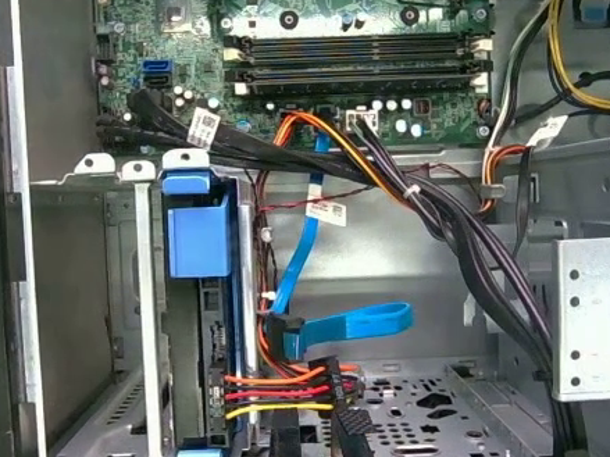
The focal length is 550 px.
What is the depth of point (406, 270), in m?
0.37
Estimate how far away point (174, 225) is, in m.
0.21
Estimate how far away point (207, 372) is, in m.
0.21
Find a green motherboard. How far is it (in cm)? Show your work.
Position in the image: (302, 24)
Endpoints: (96, 14), (491, 14)
Size in the image = 491 - 96 = 395 px
Actual size ≈ 24.6 cm
Depth = focal length · actual size / size in the image = 550 · 24.6 / 395 = 34.3 cm
